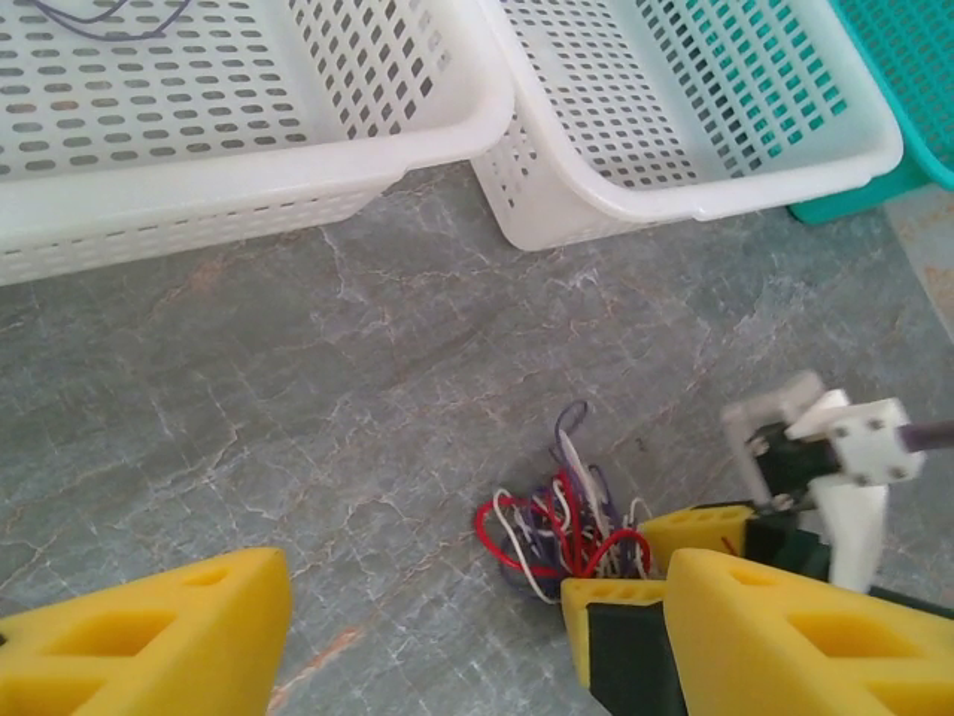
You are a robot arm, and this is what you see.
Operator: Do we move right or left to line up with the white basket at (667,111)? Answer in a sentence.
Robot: From the hand's current position, the white basket at (667,111) is to the right.
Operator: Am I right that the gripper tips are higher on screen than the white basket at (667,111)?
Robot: No.
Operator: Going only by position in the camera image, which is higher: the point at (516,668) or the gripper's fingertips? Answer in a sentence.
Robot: In the camera image, the gripper's fingertips appear higher than the point at (516,668).
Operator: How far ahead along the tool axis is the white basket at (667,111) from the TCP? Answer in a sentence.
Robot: Measured along the approach axis, the fingertips are short of the white basket at (667,111) by 40 cm.
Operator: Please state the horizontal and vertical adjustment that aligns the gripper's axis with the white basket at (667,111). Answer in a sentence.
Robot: The in-plane displacement from the gripper axis to the white basket at (667,111) amounts to 14 cm right and 5 cm up.
